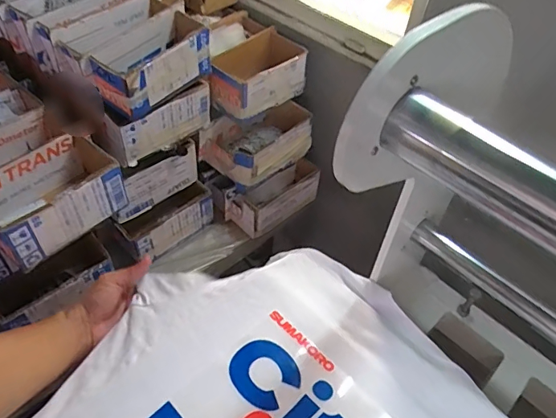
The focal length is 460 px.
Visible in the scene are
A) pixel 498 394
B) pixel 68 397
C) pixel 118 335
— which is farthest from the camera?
pixel 498 394

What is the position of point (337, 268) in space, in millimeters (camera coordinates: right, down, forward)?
(82, 82, 633)

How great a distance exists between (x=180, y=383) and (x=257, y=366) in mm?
83

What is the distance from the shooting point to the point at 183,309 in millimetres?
546

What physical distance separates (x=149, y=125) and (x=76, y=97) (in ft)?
0.329

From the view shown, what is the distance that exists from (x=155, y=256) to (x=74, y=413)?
0.300 meters

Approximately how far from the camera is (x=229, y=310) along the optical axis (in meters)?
0.545

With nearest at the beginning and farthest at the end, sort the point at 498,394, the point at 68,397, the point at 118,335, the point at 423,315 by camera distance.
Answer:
the point at 68,397 < the point at 118,335 < the point at 498,394 < the point at 423,315

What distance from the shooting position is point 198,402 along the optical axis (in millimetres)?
473

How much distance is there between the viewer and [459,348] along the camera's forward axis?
671 millimetres

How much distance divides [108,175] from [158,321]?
0.186m

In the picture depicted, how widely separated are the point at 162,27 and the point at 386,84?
0.451m

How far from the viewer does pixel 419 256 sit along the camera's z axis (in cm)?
75.5

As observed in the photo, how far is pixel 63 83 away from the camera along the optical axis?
0.604 m

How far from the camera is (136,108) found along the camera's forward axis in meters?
0.590

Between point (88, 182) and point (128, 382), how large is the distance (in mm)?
231

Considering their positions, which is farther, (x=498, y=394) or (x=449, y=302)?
(x=449, y=302)

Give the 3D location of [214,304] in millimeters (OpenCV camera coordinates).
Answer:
(-76, 115, 551)

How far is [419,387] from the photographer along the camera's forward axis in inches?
19.70

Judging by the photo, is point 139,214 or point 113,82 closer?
point 113,82

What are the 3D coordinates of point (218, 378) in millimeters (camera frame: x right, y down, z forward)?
(-64, 181, 489)

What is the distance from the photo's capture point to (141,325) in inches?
20.97
